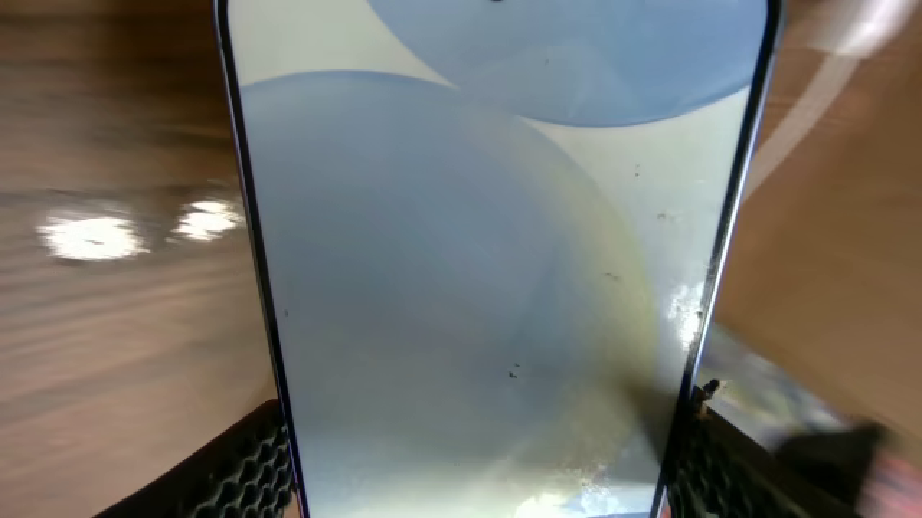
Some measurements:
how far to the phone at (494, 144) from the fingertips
5.7 cm
